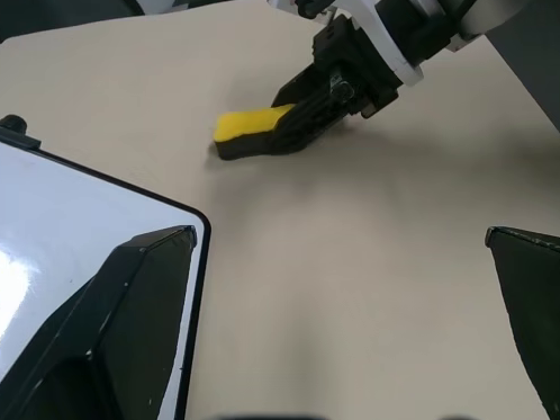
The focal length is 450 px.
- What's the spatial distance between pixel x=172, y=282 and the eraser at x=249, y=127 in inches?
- Best guess: 10 inches.
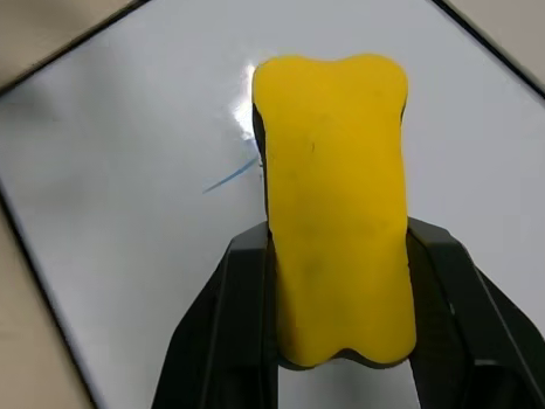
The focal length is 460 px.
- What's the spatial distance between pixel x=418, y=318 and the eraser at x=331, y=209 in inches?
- Best guess: 1 inch.
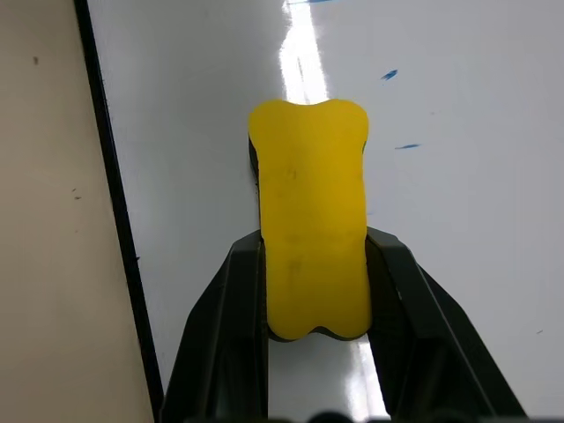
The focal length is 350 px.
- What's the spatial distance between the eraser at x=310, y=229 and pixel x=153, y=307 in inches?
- Best guess: 2 inches.
